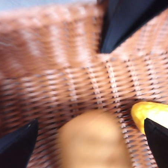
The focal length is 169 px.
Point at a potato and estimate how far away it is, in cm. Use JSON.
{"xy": [94, 150], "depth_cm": 13.4}
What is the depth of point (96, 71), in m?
0.194
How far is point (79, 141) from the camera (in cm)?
13.9
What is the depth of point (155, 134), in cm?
11.3
